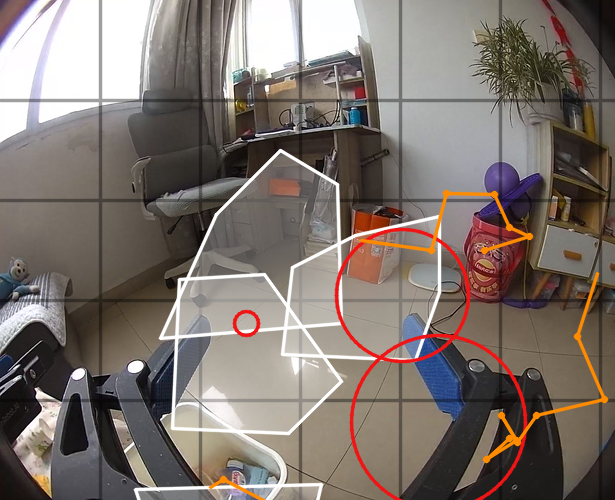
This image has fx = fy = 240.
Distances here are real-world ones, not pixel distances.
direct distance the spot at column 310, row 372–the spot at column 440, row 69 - 1.39 m.
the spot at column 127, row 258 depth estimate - 1.07 m.
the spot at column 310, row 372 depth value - 0.66 m.
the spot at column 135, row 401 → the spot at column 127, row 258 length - 1.42 m.
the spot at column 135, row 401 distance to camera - 0.05 m.
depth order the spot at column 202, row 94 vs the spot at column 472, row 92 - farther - The spot at column 202, row 94.
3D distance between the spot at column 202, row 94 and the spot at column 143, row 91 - 0.39 m.
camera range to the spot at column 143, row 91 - 0.90 m.
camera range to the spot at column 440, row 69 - 0.75 m.
